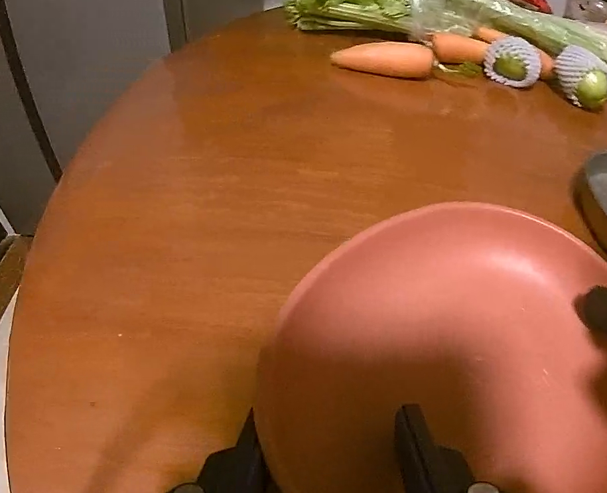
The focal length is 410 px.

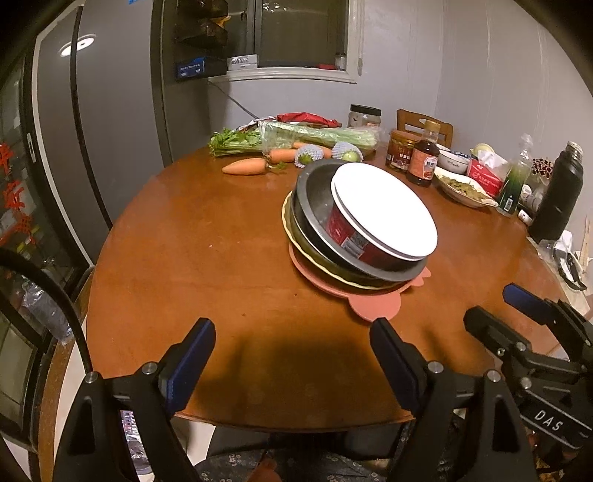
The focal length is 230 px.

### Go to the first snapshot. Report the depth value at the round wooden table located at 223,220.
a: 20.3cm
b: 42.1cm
a

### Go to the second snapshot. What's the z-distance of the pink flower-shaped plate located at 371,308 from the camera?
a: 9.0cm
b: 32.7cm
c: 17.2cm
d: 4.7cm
c

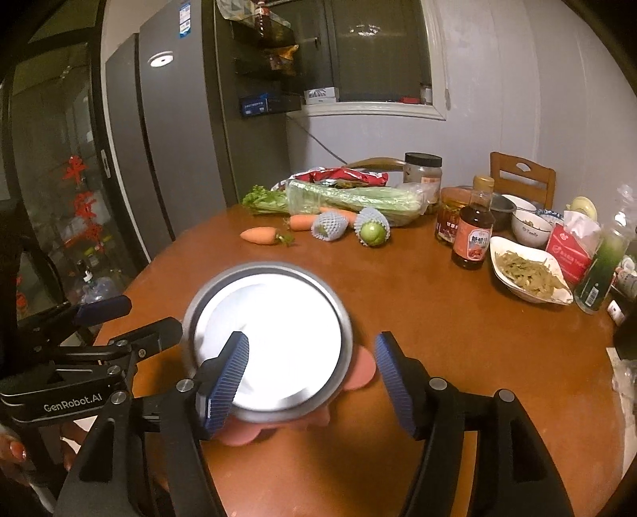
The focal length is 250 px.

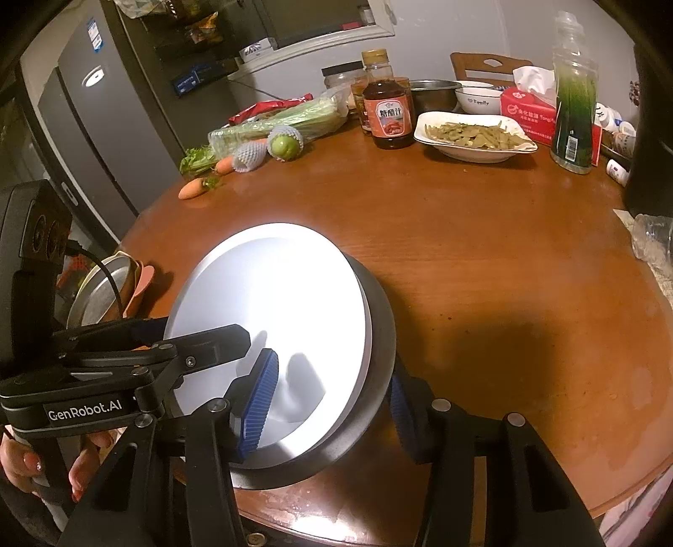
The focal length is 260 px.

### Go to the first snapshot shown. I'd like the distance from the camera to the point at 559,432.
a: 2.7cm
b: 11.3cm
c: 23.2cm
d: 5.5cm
b

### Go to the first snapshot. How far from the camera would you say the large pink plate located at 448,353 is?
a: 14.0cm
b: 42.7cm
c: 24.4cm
a

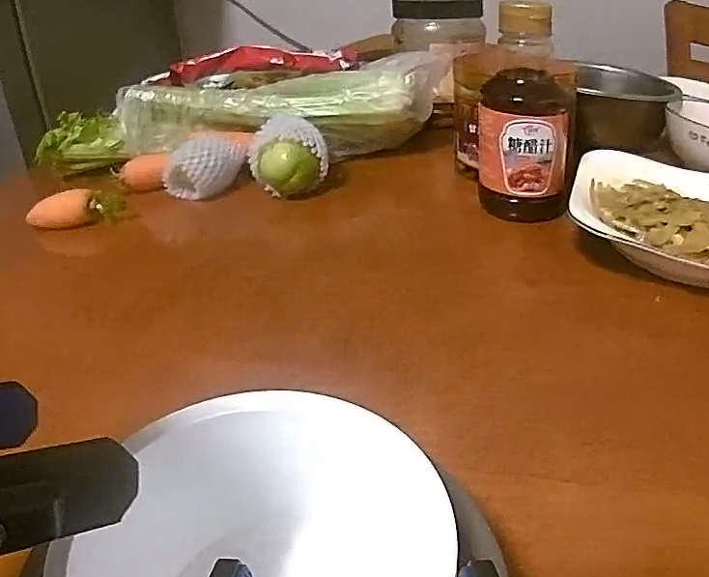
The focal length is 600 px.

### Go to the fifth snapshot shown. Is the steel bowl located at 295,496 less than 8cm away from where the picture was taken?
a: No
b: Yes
a

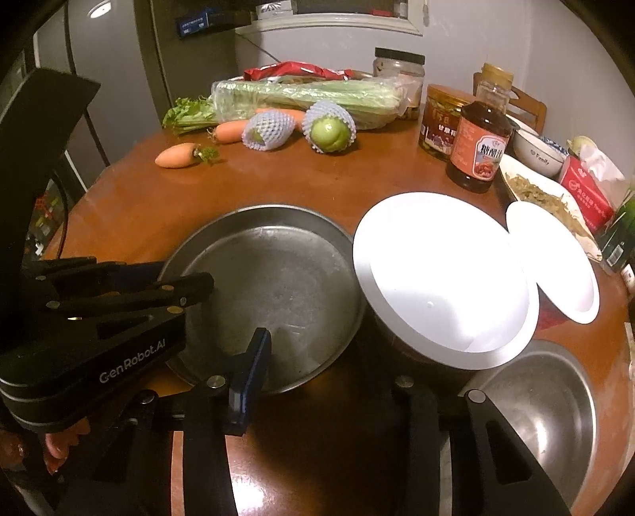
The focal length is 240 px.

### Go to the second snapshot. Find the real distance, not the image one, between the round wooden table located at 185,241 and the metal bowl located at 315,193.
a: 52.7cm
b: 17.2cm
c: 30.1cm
b

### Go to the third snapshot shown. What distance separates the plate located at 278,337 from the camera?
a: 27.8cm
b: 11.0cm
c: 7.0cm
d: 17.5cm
d

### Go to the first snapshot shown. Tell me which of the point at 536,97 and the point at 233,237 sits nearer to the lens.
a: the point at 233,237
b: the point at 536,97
a

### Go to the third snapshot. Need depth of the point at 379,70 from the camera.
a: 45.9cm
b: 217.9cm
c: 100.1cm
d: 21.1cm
c

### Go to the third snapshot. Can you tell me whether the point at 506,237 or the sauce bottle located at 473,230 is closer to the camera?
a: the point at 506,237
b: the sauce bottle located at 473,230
b

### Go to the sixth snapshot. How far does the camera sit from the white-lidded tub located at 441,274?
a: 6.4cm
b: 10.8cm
b

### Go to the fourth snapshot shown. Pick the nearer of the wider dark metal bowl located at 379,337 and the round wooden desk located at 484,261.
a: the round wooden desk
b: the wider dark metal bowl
b

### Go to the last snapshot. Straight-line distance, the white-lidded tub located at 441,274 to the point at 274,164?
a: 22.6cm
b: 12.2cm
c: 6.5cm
a

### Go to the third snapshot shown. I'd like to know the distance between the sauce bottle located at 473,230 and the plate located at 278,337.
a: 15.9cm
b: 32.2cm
b

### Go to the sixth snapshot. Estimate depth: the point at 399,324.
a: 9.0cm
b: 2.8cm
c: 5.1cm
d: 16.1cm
a

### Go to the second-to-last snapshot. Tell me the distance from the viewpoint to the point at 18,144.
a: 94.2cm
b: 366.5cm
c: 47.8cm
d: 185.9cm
a

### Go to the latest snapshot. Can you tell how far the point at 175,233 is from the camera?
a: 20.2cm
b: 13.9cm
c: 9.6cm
a

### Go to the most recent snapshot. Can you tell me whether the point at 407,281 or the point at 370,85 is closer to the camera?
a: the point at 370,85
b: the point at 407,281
b

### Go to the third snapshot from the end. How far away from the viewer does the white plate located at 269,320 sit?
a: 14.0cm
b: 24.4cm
a

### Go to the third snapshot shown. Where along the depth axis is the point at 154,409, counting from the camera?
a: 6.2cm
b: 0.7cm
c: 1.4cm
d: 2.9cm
a

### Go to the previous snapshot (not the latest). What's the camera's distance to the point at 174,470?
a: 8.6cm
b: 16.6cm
b

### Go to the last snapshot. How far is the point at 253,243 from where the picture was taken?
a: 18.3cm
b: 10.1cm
a

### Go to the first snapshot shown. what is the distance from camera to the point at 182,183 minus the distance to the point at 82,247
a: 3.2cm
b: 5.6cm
a

